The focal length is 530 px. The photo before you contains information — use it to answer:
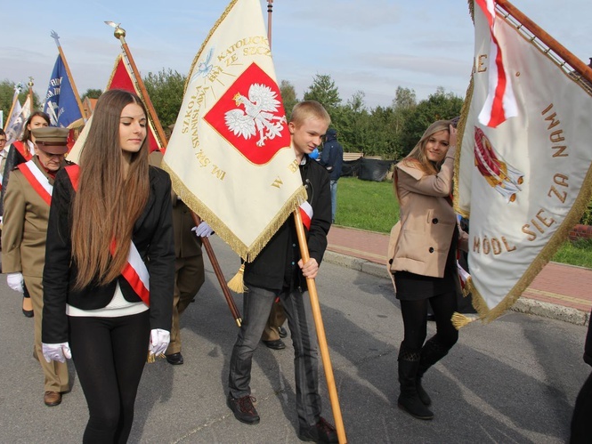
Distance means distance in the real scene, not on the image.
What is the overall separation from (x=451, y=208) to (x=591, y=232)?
7846 mm

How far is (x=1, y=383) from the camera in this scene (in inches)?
161

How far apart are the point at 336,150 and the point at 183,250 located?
8.00 metres

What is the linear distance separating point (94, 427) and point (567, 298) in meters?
5.77

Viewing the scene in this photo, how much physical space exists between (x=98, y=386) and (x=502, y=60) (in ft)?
7.77

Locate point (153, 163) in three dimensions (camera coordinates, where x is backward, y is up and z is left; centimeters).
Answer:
(-468, 52, 126)

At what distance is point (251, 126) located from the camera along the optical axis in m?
3.27

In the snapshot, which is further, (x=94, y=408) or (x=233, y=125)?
(x=233, y=125)

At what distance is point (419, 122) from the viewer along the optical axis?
32.8 metres

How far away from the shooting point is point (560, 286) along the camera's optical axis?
22.9ft

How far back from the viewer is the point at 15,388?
4.00 meters

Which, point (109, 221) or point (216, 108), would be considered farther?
point (216, 108)

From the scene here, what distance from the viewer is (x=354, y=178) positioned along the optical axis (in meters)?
29.2

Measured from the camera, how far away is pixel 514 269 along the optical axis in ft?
8.38

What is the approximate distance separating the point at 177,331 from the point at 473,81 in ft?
10.2

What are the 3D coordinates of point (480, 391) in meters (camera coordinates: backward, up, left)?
(-4.04, -1.27, -1.39)

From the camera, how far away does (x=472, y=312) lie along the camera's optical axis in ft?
11.5

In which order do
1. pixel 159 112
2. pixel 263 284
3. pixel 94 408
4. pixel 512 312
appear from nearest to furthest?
pixel 94 408 < pixel 263 284 < pixel 512 312 < pixel 159 112

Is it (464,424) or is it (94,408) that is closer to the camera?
(94,408)

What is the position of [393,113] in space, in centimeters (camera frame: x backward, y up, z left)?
(-4313, 877, -790)

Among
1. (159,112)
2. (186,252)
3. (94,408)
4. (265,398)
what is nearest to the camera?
(94,408)

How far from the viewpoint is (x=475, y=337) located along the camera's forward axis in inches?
203

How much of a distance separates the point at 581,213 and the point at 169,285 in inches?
74.8
